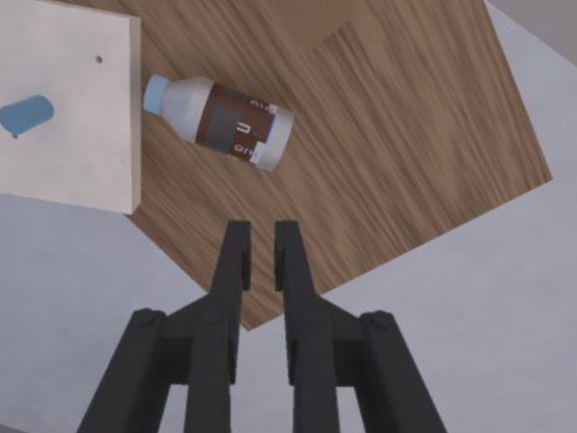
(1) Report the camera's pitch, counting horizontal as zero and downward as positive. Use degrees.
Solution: Roughly 60°.
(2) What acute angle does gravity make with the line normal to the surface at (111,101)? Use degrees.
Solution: Roughly 0°.
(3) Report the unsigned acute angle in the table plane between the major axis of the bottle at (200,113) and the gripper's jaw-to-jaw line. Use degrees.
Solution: Roughly 21°.
